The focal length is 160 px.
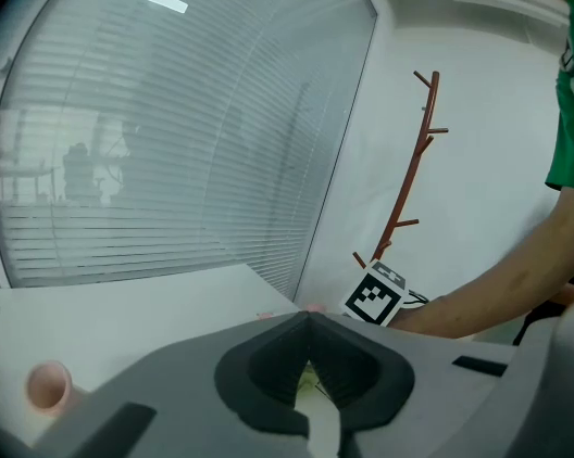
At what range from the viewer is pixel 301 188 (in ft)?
2.17

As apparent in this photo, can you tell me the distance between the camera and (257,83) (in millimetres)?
376

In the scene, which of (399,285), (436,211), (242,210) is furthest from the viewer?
(436,211)

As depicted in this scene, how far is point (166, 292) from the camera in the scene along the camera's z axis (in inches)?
12.94

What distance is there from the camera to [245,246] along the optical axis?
56.3 centimetres

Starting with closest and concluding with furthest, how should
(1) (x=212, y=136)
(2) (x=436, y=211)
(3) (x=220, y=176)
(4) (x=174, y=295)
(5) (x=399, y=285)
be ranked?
1. (5) (x=399, y=285)
2. (4) (x=174, y=295)
3. (1) (x=212, y=136)
4. (3) (x=220, y=176)
5. (2) (x=436, y=211)

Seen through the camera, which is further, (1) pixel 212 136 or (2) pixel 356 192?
(2) pixel 356 192

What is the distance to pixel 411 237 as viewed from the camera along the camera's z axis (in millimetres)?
657

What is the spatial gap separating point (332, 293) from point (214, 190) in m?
0.77

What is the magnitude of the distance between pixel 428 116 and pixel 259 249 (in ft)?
2.77

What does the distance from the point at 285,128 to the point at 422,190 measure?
2.205 feet

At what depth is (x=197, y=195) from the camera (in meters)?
0.40

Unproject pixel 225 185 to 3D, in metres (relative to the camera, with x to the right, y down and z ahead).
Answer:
(-0.172, -0.122, 0.443)

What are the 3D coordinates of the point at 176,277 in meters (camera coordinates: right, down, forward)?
(-0.295, 0.126, 0.391)

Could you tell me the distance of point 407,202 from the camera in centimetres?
65.1

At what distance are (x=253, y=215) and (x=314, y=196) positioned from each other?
0.33 metres

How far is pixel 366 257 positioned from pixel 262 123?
728 millimetres

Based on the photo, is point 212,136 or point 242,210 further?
point 242,210

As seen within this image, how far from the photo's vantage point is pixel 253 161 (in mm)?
475

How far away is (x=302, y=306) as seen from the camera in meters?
0.94

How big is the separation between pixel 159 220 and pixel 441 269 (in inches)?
43.66

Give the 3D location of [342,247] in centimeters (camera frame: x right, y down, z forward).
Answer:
(28.4, 9.8, 80.0)
